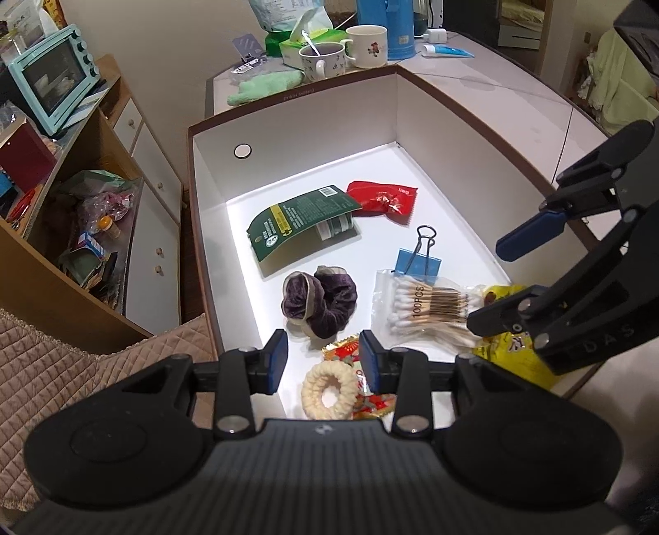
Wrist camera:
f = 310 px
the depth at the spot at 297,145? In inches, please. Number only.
13
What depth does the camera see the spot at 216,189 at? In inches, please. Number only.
13
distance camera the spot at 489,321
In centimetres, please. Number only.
14
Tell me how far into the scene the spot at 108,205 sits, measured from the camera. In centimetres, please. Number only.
78
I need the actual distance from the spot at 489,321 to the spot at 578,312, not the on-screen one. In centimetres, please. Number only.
6
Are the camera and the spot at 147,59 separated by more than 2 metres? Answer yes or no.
no
